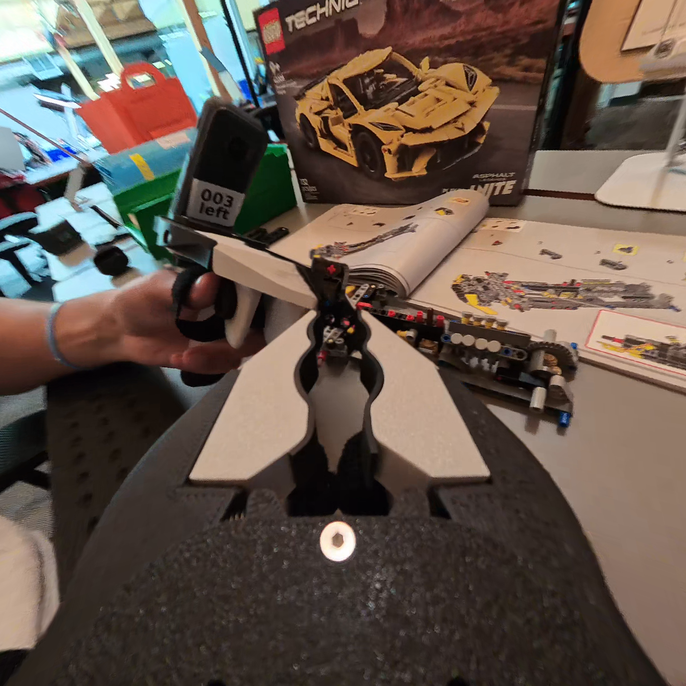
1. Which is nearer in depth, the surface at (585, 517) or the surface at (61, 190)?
the surface at (585, 517)
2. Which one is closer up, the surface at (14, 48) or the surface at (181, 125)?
the surface at (181, 125)
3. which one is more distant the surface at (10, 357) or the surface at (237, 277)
the surface at (10, 357)
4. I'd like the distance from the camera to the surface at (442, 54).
12.9 inches
